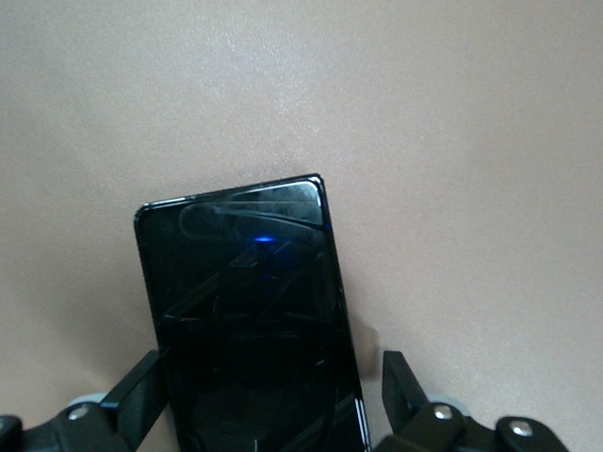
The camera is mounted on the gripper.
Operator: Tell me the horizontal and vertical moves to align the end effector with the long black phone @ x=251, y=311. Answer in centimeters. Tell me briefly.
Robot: Shift it 0.8 centimetres to the left and 3.4 centimetres up.
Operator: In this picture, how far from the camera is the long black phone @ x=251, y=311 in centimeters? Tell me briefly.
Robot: 12.9 centimetres or so.
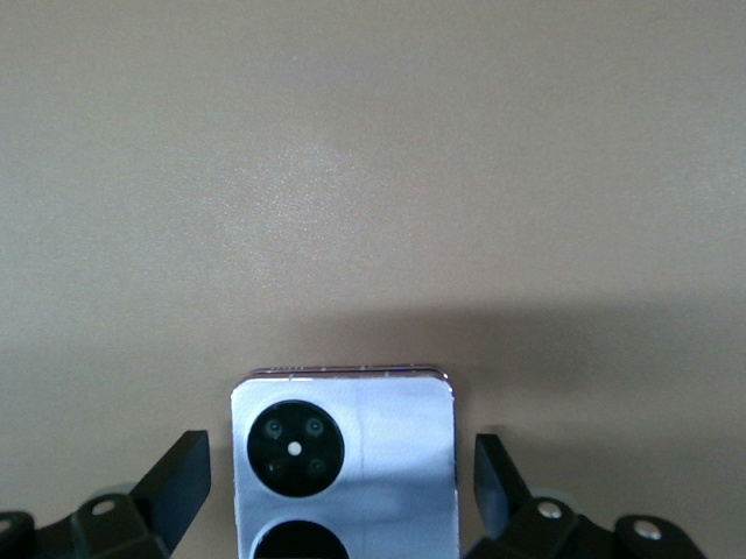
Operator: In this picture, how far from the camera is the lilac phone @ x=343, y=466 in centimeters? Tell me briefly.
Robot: 14.7 centimetres or so.
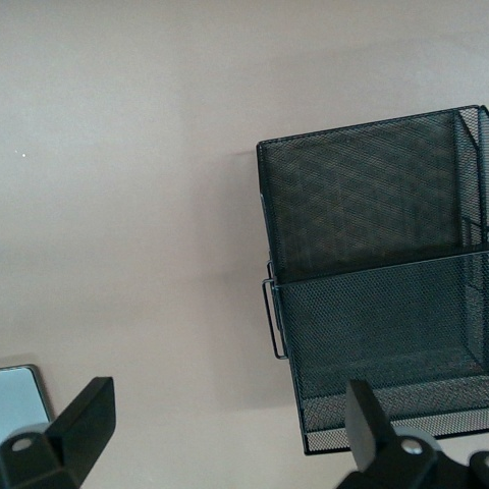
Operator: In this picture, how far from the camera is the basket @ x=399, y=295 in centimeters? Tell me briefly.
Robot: 53.4 centimetres or so.
